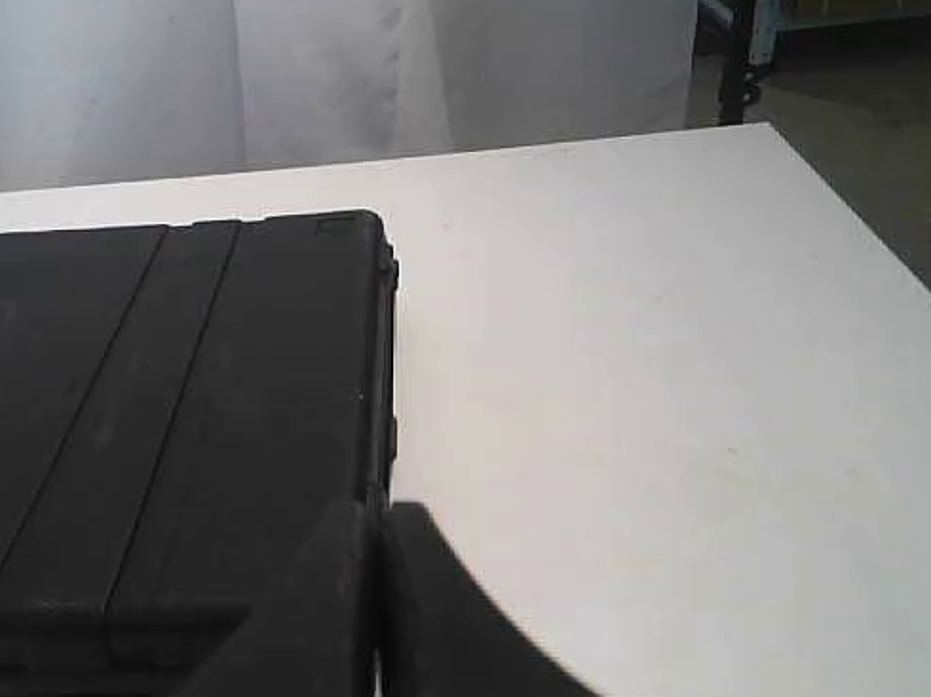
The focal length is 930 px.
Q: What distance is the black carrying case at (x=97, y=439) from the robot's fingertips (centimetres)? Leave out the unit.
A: 24.7
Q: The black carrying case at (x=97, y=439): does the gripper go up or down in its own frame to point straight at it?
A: down
